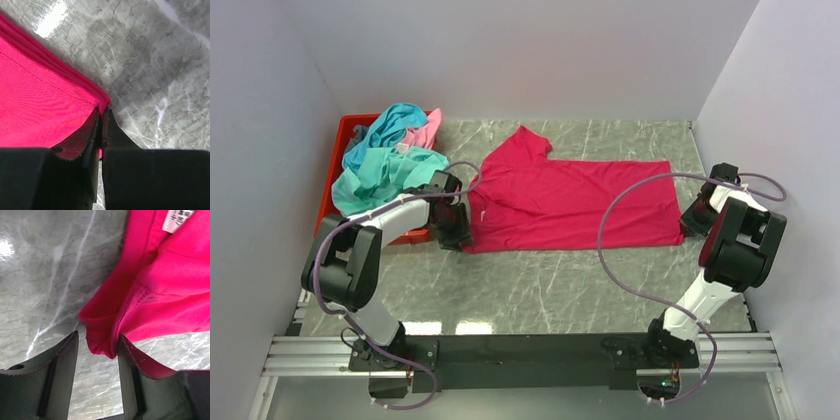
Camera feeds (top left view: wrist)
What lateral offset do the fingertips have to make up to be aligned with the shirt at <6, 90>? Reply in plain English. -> Looks like 6.9 cm left.
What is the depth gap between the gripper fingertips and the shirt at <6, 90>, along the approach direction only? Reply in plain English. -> 0.7 cm.
